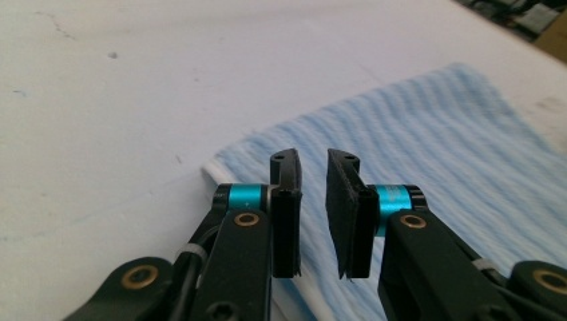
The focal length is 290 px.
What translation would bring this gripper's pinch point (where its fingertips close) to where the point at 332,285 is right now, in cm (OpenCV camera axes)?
(1.0, 4.2, 0.1)

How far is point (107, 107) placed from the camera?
0.17m

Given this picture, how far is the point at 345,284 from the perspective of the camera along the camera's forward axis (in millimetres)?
117

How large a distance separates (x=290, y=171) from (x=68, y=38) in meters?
0.20

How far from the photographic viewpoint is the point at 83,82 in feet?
0.58

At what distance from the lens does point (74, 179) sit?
13.5cm

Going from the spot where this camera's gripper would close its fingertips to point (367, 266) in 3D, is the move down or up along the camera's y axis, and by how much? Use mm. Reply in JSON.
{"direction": "down", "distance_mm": 22}

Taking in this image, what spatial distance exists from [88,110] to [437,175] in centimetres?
21.5

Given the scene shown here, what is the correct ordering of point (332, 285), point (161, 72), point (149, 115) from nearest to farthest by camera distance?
point (332, 285) < point (149, 115) < point (161, 72)

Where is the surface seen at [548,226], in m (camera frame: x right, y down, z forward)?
(0.165, 0.041, 0.179)

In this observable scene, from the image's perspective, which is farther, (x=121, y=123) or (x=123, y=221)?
(x=121, y=123)

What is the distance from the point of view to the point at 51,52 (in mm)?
185

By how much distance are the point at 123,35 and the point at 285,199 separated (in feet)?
0.69

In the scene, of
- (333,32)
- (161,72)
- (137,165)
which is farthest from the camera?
(333,32)

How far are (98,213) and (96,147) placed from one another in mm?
39

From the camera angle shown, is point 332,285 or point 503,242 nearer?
point 332,285

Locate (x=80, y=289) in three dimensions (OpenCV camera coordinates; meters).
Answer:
(-0.077, 0.049, 0.109)

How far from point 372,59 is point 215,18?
0.15m

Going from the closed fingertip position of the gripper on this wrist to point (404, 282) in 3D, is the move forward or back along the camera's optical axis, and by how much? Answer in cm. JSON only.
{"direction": "back", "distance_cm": 4.6}

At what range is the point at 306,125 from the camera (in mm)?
190

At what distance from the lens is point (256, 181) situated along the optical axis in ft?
0.50

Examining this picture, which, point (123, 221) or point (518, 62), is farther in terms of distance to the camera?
point (518, 62)

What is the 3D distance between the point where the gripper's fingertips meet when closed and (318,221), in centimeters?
3.8

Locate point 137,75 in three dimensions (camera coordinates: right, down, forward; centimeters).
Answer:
(-9.7, -5.6, 19.1)

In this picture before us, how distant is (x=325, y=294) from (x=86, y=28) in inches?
9.38

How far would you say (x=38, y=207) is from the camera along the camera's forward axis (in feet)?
0.41

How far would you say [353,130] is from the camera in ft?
0.64
